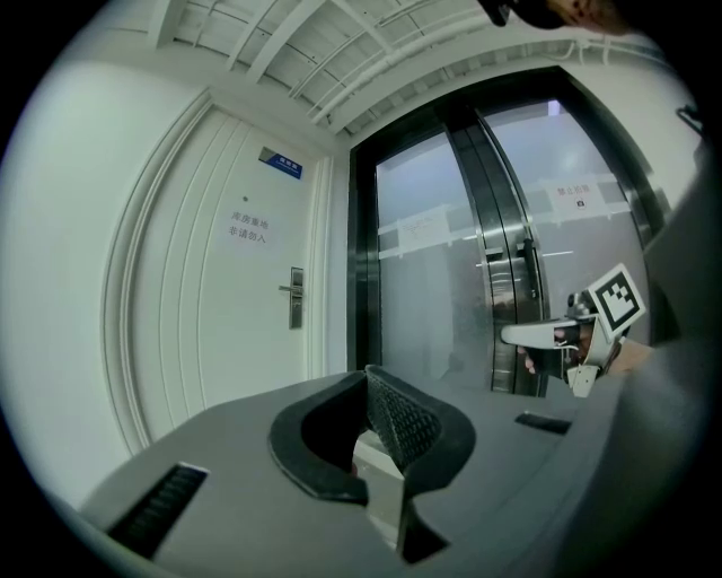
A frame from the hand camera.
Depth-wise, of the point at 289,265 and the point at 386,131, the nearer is the point at 289,265.
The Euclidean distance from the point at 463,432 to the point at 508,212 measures 1.016 m.
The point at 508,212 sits 0.660 m from the camera.
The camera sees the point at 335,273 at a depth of 1.096 m.
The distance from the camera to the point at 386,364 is 1.051 m.
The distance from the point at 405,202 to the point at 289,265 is 0.862 m.
